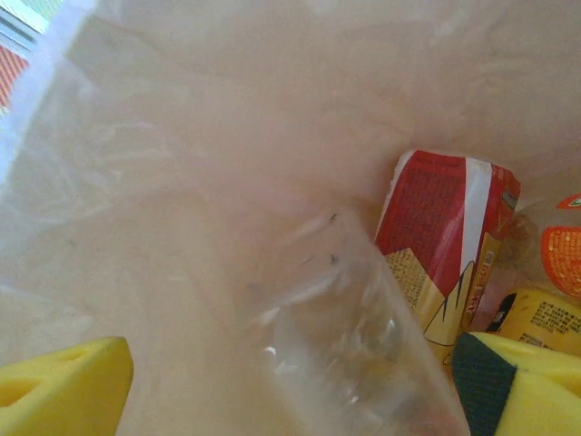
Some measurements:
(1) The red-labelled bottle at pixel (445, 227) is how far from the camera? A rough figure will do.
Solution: The red-labelled bottle at pixel (445, 227) appears at a camera distance of 19cm.
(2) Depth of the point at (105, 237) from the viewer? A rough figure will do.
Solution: The depth of the point at (105, 237) is 11cm.
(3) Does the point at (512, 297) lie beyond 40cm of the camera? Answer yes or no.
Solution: No
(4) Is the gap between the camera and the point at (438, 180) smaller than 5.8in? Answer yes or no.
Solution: No
